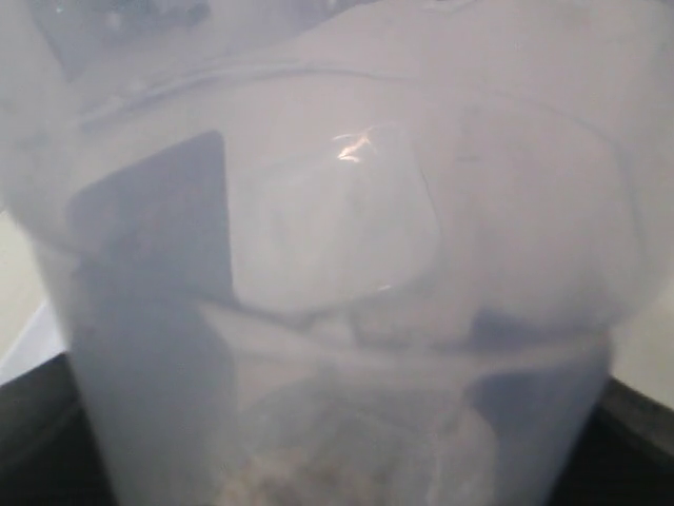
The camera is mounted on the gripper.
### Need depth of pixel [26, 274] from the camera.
The depth is 39.7 cm.

